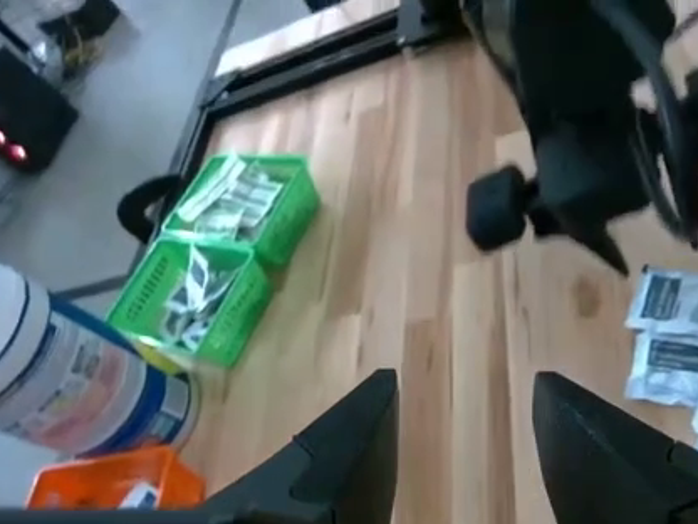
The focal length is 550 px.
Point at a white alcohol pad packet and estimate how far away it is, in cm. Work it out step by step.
Position in the image: (673, 358)
Edges: (670, 404), (675, 335)
Apparent size = √((675 - 670)² + (404 - 335)²) = 69 px
True size ≈ 4.8 cm
Depth = focal length · true size / apparent size = 550 · 4.8 / 69 = 38.3 cm
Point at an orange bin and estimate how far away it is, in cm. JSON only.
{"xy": [91, 484], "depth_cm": 48.2}
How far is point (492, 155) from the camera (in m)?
0.526
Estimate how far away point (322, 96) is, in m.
0.704
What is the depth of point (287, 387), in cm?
48.2
